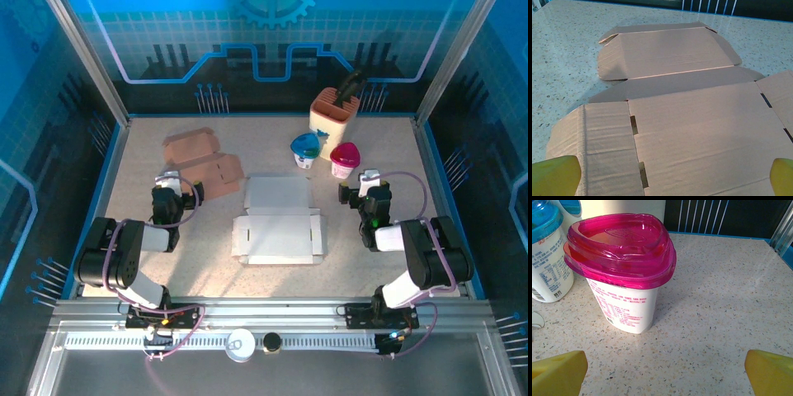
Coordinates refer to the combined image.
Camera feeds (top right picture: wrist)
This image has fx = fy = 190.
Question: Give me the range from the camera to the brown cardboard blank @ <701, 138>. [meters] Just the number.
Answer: 0.171

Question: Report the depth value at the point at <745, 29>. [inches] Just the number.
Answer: 14.0

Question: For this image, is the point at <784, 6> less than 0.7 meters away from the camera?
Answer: Yes

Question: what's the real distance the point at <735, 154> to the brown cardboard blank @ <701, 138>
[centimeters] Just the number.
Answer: 3.3

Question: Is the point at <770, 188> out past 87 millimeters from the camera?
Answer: Yes

